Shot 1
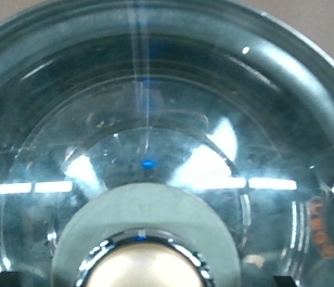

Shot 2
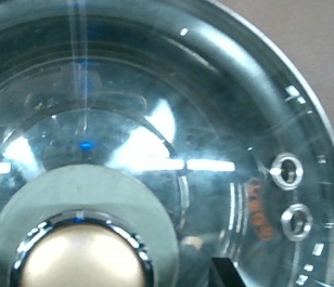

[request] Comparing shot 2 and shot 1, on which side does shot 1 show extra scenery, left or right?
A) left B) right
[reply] A)
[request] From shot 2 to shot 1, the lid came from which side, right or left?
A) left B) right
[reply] A)
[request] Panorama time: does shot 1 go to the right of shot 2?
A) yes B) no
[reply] B)
